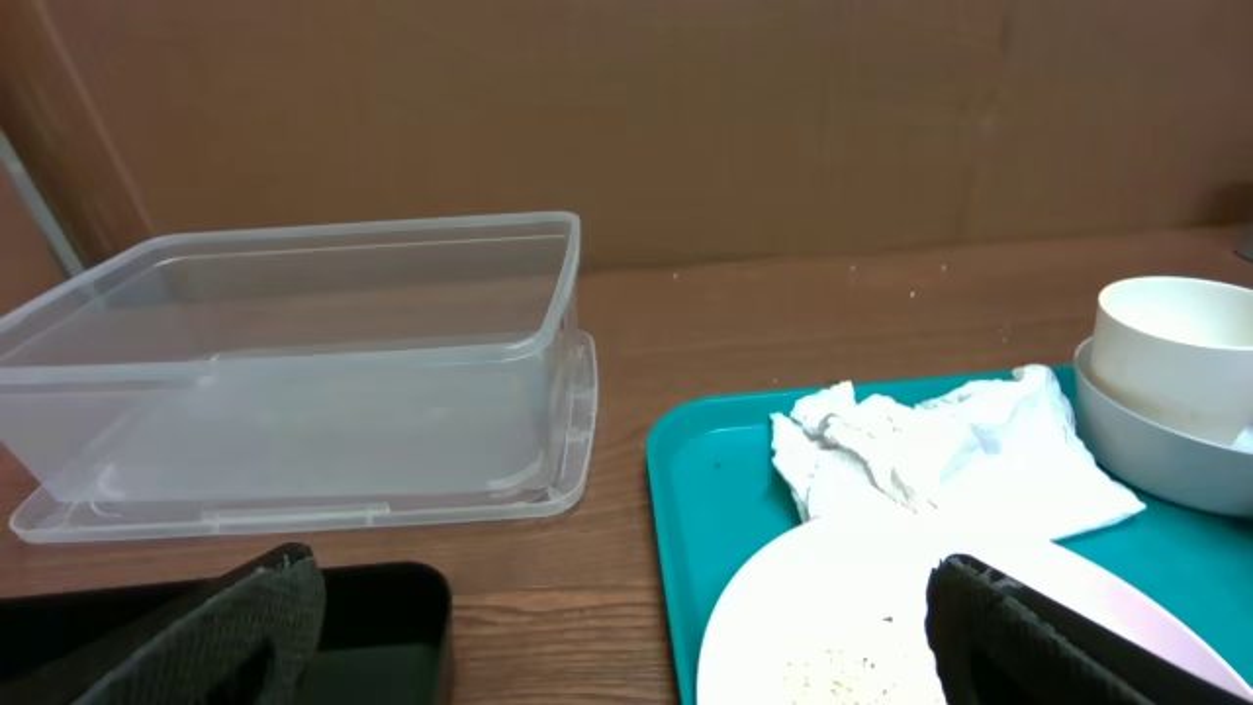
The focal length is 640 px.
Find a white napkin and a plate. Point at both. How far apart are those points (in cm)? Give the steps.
White napkin: pixel (972, 459), depth ≈ 31.9 cm
Plate: pixel (829, 586), depth ≈ 26.6 cm
Offset in the image plane ≈ 9.9 cm
Depth offset = 31.9 - 26.6 = 5.3 cm
Straight-line distance = √(offset in the image plane² + depth offset²) = √(9.9² + 5.3²) = 11.2 cm
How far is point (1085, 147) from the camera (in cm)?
56.9
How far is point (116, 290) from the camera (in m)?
0.402
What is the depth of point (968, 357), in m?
0.441
